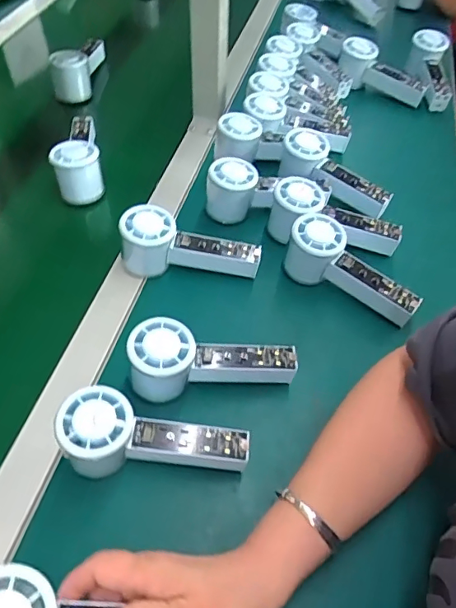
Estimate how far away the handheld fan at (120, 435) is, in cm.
39.8
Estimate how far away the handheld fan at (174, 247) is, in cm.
53.8
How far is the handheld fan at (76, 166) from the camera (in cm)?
63.9
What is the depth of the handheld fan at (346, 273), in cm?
53.0
